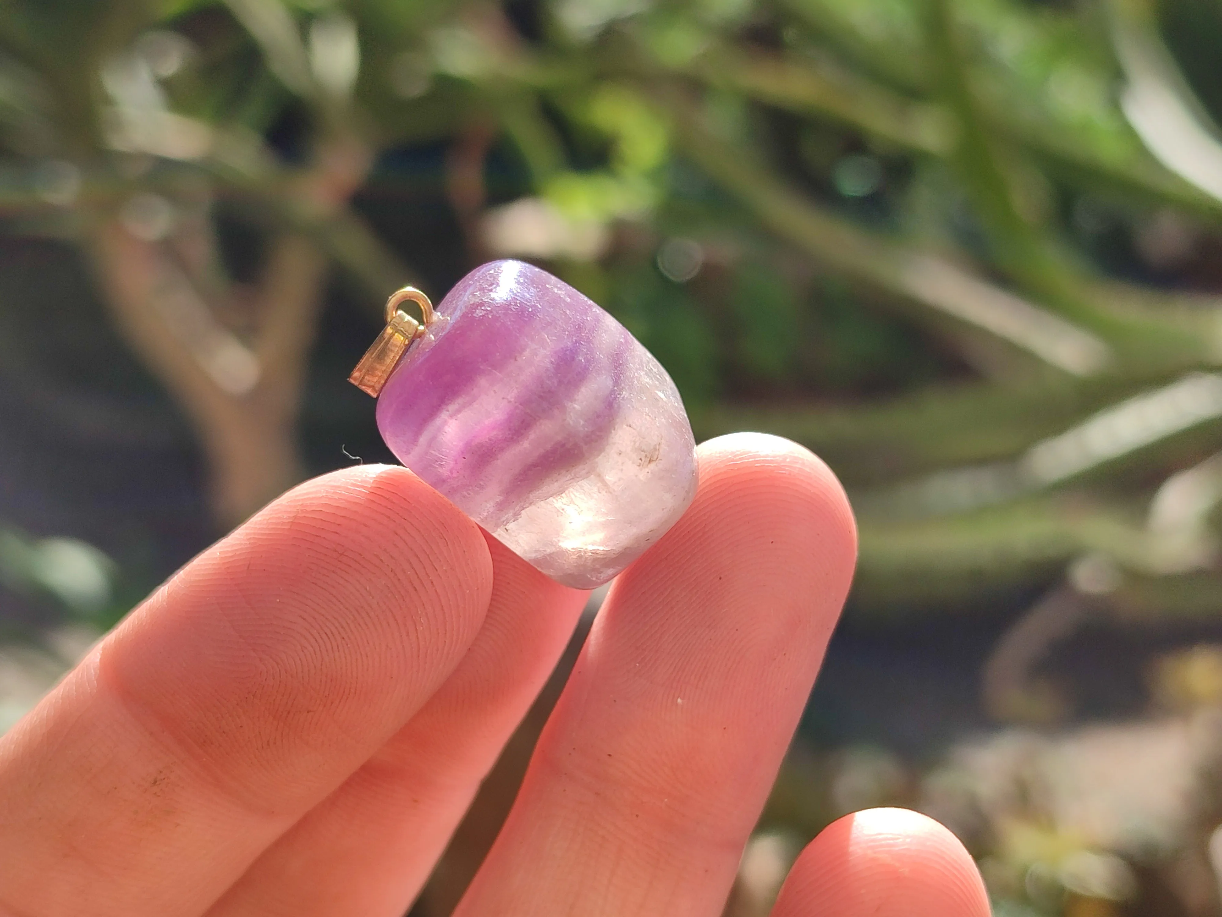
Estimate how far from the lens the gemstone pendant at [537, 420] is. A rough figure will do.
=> 9 cm.
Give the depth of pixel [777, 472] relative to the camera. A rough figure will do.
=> 10 cm.
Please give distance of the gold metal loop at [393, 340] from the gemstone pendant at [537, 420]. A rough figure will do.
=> 1 cm.
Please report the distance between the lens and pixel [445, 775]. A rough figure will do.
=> 10 cm.
